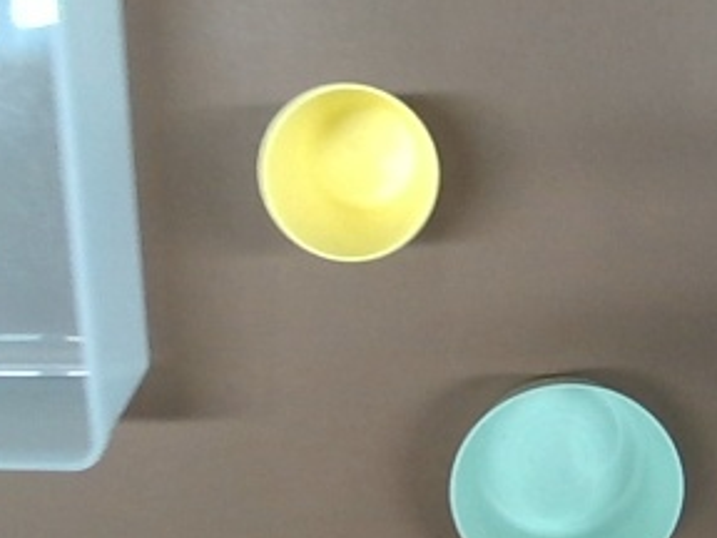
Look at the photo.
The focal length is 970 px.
Taking depth into account, point (402,265) and the bowl seen at (563,489) are 156 mm apart.
The picture puts the bowl seen at (563,489) at a depth of 529 mm.
In camera coordinates, point (225,205) has a depth of 514 mm.
The picture puts point (543,227) at a depth of 501 mm.
Seen from the camera, point (646,486) lies at a depth of 509 mm.
The direct distance between point (613,417) and point (646,486) works out to 42 mm.
